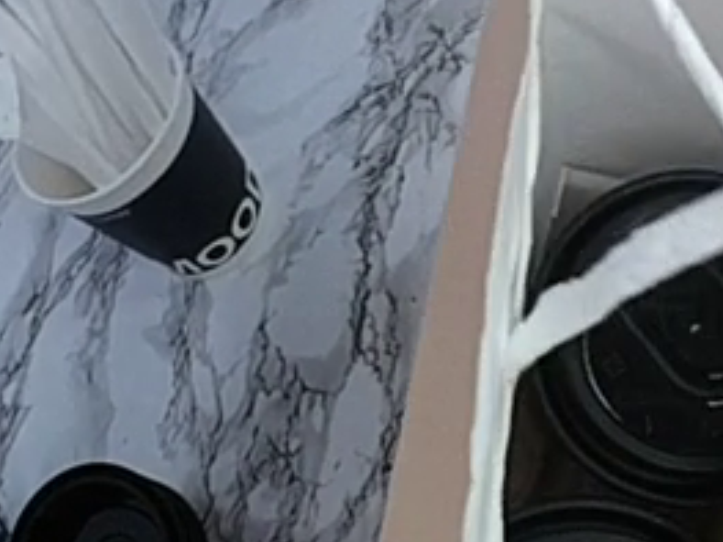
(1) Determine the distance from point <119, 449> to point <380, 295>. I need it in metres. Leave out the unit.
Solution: 0.149
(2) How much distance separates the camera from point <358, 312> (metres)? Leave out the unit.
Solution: 0.421
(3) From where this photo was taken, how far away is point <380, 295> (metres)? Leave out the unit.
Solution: 0.420
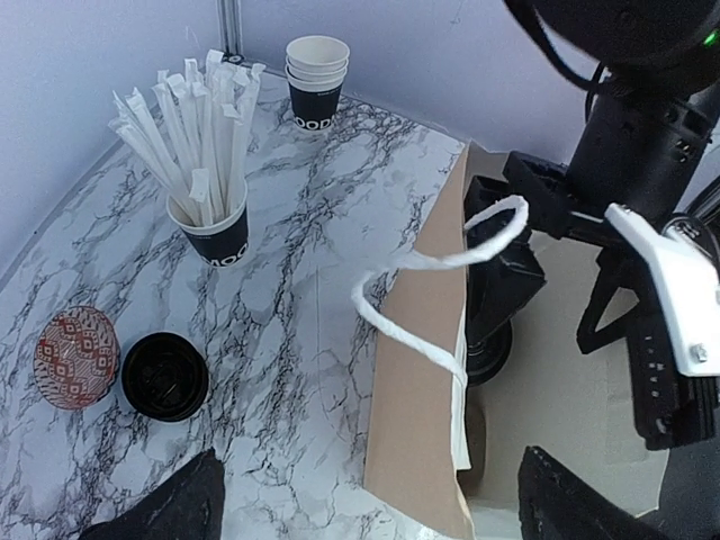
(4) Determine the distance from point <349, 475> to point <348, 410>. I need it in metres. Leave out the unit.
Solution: 0.071
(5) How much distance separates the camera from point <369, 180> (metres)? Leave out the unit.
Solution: 0.540
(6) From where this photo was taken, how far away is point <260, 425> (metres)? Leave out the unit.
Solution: 0.370
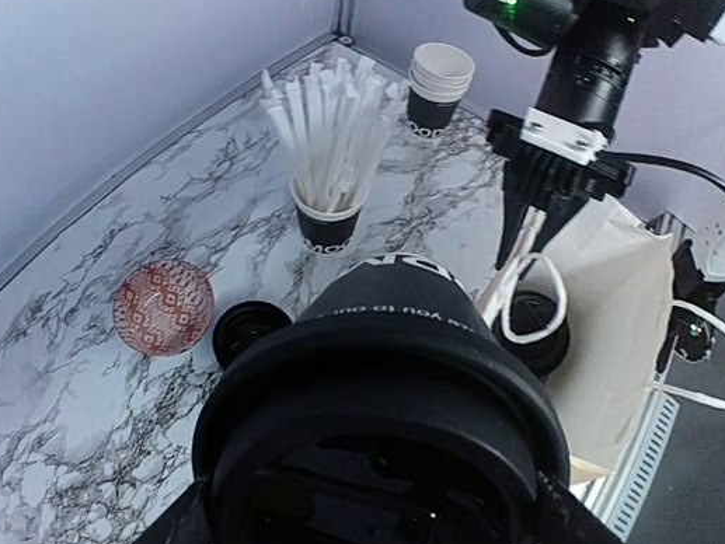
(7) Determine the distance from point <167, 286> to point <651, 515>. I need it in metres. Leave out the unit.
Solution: 0.665
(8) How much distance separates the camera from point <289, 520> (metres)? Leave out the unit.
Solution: 0.090
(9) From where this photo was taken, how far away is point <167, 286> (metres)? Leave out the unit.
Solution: 0.533
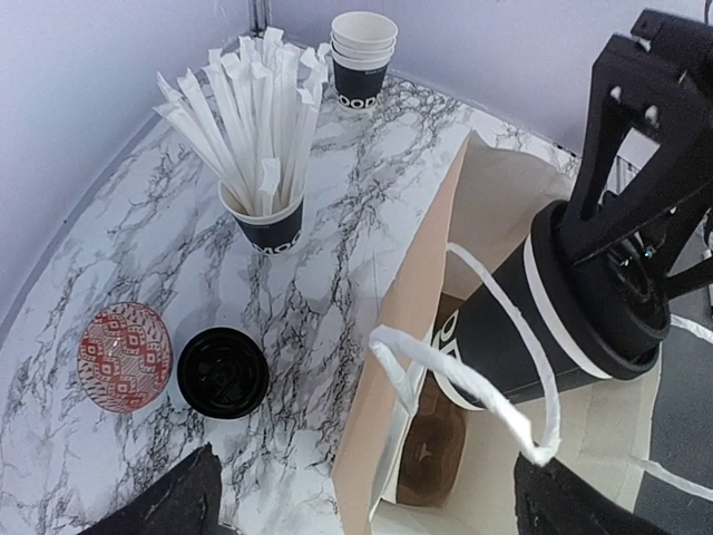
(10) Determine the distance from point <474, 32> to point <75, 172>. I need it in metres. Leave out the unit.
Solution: 0.668
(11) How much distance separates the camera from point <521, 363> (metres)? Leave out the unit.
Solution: 0.154
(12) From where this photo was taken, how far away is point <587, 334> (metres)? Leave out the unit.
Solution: 0.118
